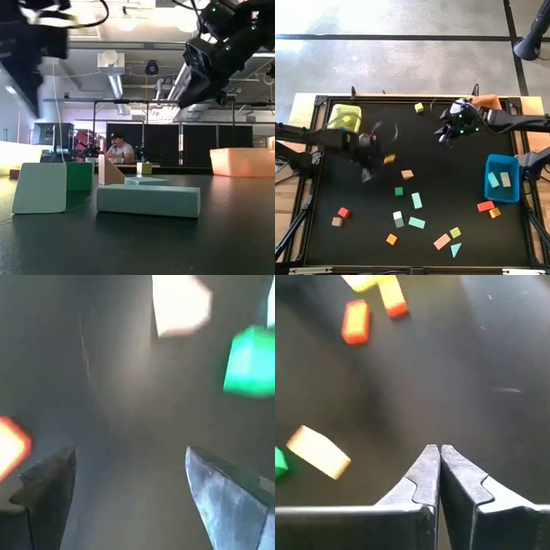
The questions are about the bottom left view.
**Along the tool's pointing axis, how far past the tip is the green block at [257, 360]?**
0.082 m.

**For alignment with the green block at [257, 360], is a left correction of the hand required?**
No.

